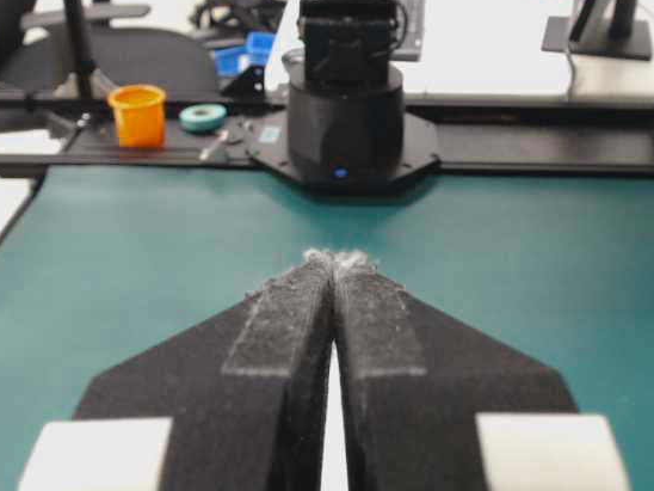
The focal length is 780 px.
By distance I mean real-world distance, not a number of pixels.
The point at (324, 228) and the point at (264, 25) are 255.3 centimeters apart.
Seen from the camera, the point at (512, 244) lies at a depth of 70.3 centimeters.
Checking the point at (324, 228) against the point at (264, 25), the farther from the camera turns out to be the point at (264, 25).
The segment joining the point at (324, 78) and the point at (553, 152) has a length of 28.2 centimeters.
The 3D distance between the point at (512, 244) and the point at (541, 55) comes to 56.7 centimeters.
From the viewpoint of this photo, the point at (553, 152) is 85.9 centimeters away.
